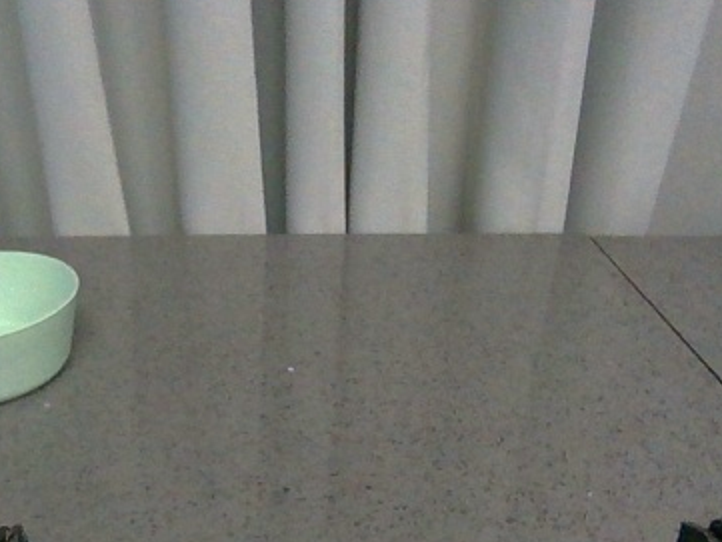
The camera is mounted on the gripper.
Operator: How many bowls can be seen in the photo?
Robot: Just one
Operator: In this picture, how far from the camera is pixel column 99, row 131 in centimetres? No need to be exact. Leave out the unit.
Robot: 57
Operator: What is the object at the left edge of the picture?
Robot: It is a light green bowl, partly cut off by the edge of the photo.
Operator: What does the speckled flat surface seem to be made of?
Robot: Polished stone, like granite
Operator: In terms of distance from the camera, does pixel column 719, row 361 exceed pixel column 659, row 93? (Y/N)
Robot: N
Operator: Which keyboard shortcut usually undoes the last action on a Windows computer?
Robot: Ctrl + Z
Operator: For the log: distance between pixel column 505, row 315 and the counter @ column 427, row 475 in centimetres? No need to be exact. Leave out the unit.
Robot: 18
